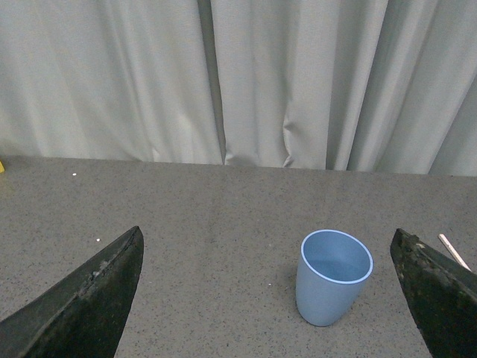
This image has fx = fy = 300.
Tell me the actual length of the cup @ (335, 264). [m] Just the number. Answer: 0.118
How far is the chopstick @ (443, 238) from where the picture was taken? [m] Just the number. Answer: 0.528
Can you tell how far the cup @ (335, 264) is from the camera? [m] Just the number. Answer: 0.378
